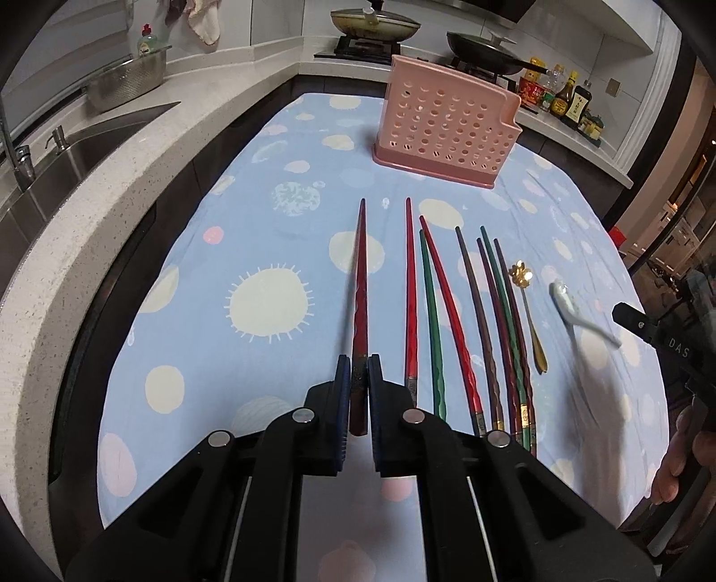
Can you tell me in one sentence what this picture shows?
A black gripper reaches over a blue patterned cloth laid with chopsticks, spoons and a pink basket in a kitchen.
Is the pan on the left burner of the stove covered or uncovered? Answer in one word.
Covered
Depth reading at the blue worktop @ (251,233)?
9 in
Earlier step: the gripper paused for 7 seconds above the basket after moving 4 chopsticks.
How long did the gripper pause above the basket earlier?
7 seconds
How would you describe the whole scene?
This is a kitchen with a table covered by a light blue cloth, on which red, green and brown chopsticks, a gold spoon, a pale spoon and a pink perforated basket are set out. A black gripper is positioned around one dark red chopstick in the foreground. Behind the table, a pale counter holds a sink, a stove with pans and some bottles.
